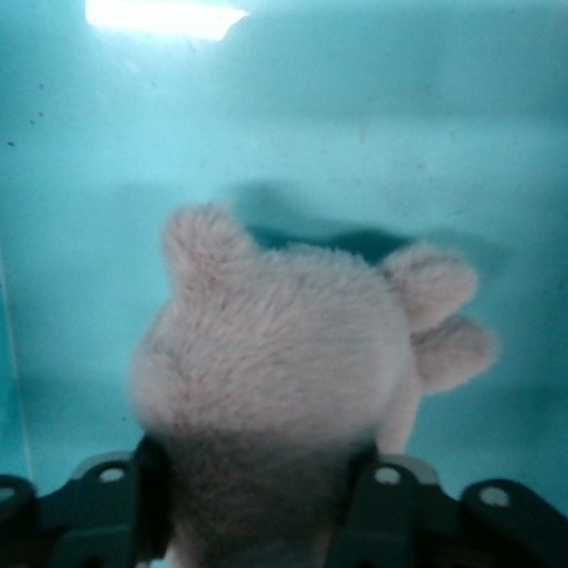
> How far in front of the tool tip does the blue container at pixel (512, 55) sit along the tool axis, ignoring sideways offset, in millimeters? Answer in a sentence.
For the fingertips to be even with the blue container at pixel (512, 55), the arm must advance 12mm.
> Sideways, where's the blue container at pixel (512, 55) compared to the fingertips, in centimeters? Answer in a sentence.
For the fingers to line up with the blue container at pixel (512, 55), the hand should shift 6.9cm to the right.
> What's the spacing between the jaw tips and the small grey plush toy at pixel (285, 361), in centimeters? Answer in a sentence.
The separation between the fingertips and the small grey plush toy at pixel (285, 361) measures 4.9cm.
